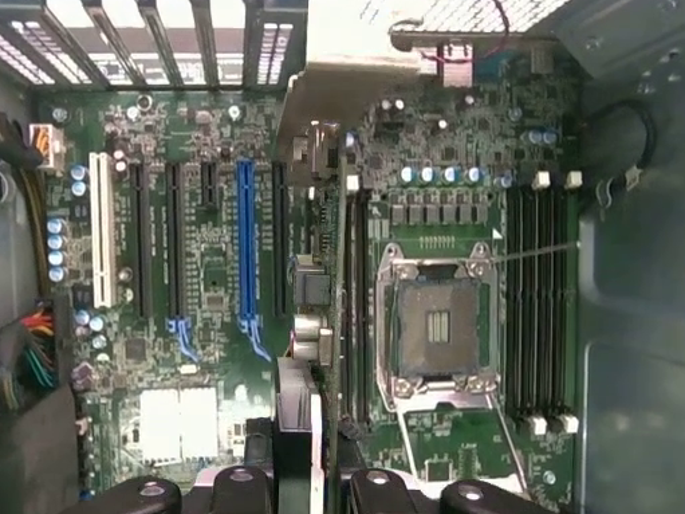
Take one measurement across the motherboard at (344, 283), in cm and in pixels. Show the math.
True size ≈ 31.3 cm
Edges: (55, 283), (574, 283)
Size in the image = 574 - 55 = 519 px
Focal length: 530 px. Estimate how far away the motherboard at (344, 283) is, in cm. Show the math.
Distance from the camera = focal length · true size / size in the image = 530 · 31.3 / 519 = 32.0 cm
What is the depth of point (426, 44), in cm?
28.3
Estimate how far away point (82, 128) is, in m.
0.30
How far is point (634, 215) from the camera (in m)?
0.28
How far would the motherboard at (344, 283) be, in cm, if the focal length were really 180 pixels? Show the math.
Distance from the camera = focal length · true size / size in the image = 180 · 31.3 / 519 = 10.9 cm
